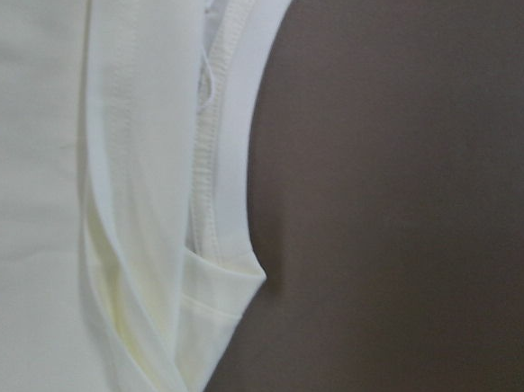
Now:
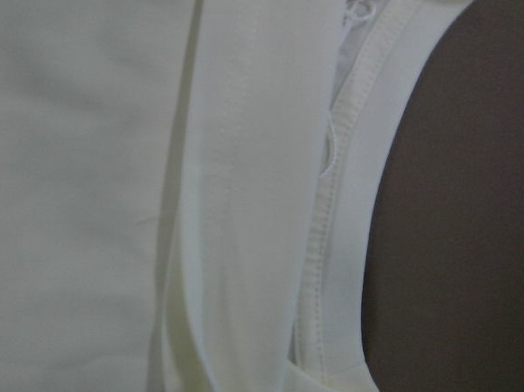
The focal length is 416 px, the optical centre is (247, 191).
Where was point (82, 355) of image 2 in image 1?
[24, 251]
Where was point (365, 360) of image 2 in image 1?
[252, 250]
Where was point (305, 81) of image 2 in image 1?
[183, 33]
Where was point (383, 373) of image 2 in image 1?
[269, 259]
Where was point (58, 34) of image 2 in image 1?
out of view
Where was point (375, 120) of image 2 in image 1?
[245, 62]
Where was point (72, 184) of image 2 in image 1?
[4, 122]
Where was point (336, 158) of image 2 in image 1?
[215, 93]
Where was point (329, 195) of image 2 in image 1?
[212, 122]
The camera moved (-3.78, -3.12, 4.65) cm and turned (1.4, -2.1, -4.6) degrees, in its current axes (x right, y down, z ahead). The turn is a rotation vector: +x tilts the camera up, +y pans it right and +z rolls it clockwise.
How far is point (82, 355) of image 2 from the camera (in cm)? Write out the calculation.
In image 1: (24, 251)
Lens distortion: small
Corrected for the turn = (24, 251) rotated by (-1.4, 2.1, 4.6) degrees = (38, 243)
Parallax in y = 243 - 355 = -112 px
Pixels from centre = 243 - 191 = 52 px
Depth = (focal length * move down - pixels from centre * move ahead) / parallax = (416 * (-3.12) - 52 * 4.65) / (-112) = (-1297.92 - 241.8) / (-112) = -1539.72 / (-112) = 13.7 cm
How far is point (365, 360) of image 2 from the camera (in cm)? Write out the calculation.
In image 1: (252, 250)
Lens distortion: small
Corrected for the turn = (252, 250) rotated by (-1.4, 2.1, 4.6) degrees = (262, 261)
Parallax in x = 262 - 365 = -103 px
Pixels from centre = 262 - 247 = 15 px
Depth = (focal length * move right - pixels from centre * move ahead) / parallax = (416 * (-3.78) - 15 * 4.65) / (-103) = (-1572.48 - 69.75) / (-103) = -1642.23 / (-103) = 15.9 cm
